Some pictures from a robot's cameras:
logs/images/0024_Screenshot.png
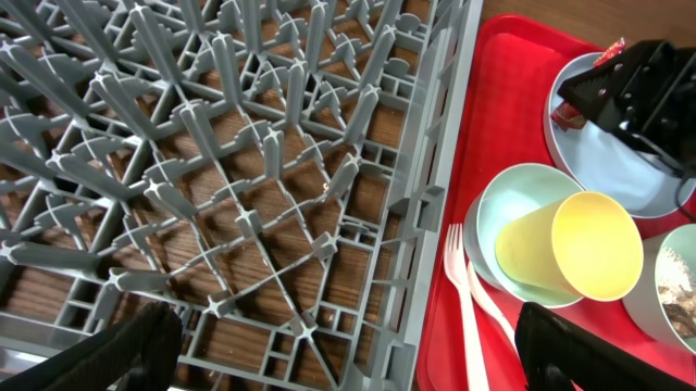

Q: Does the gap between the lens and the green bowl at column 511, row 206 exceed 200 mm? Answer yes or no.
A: yes
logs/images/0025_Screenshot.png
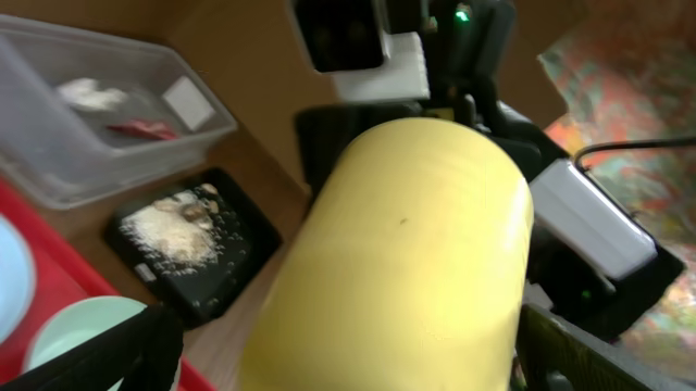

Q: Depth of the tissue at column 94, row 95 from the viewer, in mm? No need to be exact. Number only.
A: 490
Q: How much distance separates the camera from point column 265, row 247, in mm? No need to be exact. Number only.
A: 655
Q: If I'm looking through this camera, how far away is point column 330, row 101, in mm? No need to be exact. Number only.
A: 869
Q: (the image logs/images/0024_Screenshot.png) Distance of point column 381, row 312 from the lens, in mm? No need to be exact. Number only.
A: 270
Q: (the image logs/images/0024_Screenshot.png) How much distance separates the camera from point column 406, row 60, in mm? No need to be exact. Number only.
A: 350
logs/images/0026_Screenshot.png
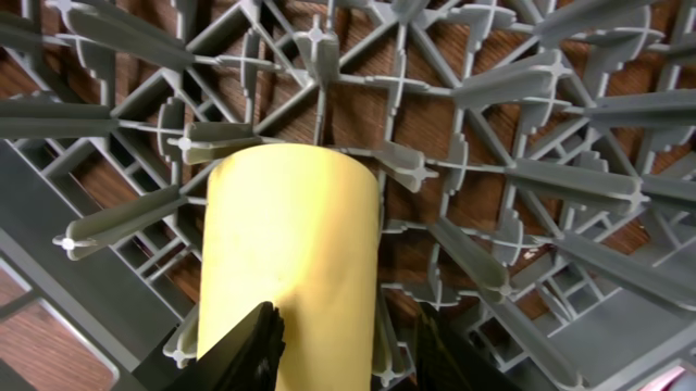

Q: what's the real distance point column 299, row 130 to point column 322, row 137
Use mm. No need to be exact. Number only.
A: 13
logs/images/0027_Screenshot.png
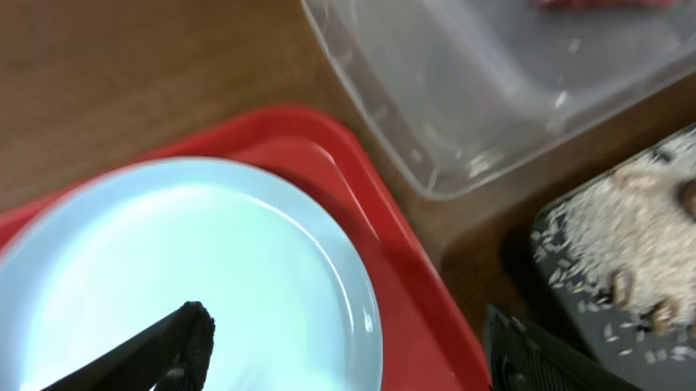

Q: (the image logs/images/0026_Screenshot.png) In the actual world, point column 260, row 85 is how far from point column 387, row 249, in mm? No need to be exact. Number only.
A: 114
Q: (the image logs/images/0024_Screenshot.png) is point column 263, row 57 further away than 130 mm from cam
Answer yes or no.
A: yes
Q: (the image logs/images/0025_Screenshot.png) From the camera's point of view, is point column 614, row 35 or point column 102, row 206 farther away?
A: point column 614, row 35
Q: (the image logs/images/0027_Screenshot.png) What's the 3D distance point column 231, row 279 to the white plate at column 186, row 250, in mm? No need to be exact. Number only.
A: 28
